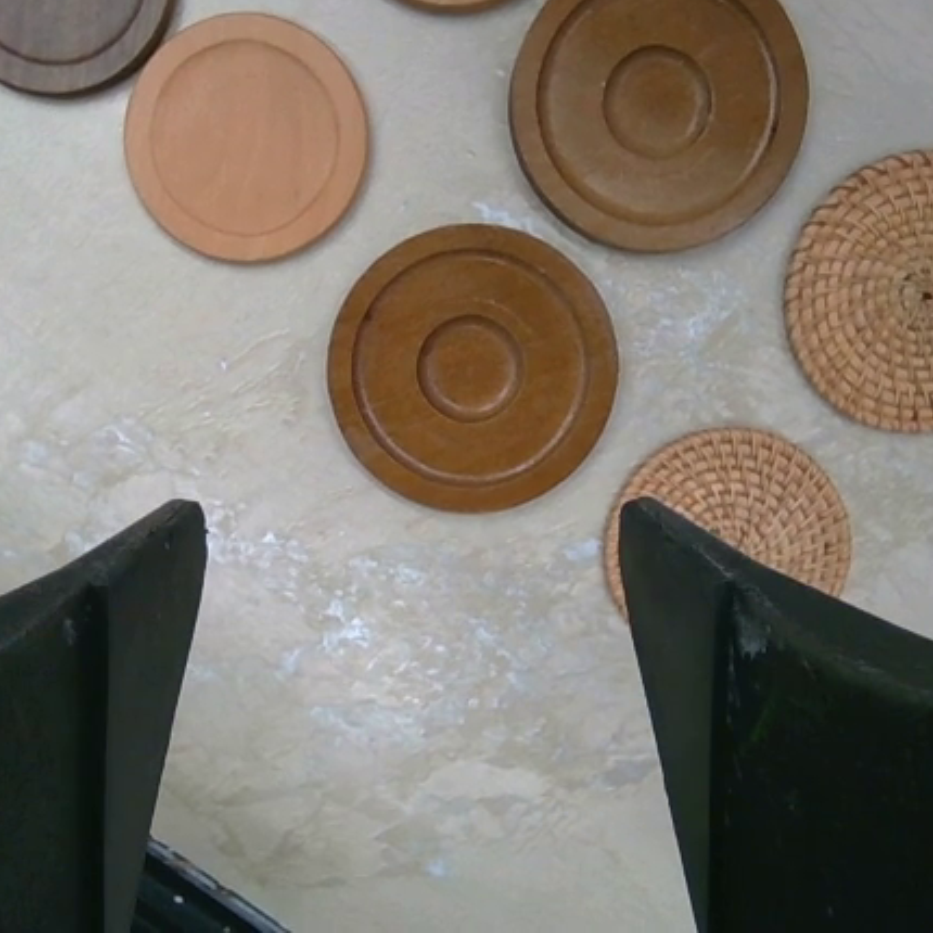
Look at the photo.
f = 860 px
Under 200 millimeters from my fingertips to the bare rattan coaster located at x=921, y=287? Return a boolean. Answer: false
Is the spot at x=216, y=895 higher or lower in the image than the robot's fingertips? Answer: lower
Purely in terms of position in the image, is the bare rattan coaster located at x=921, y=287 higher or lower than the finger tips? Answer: higher
